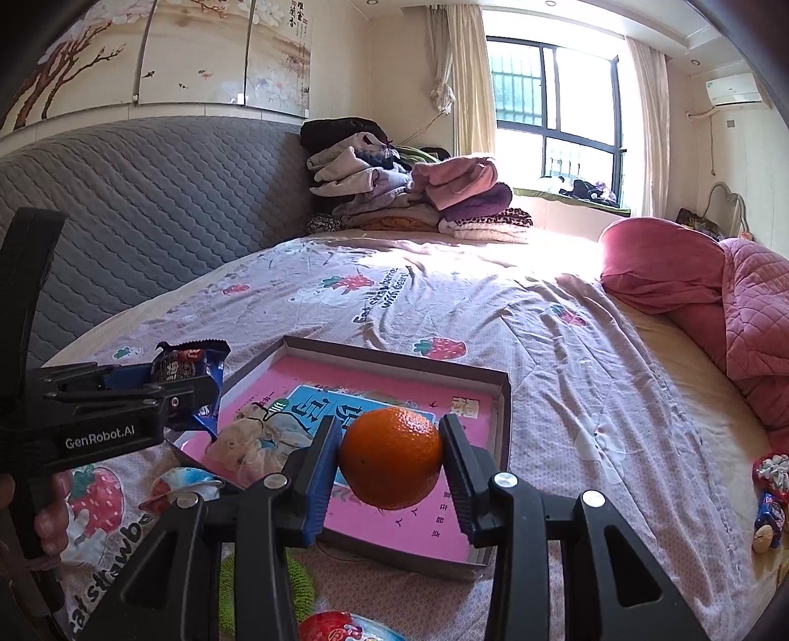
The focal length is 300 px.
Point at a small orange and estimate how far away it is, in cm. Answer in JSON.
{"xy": [390, 450], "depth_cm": 9.8}
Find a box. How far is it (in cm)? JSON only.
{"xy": [300, 381], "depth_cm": 36.5}
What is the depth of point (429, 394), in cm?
33.9
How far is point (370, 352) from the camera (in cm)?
37.8
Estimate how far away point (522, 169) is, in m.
2.615
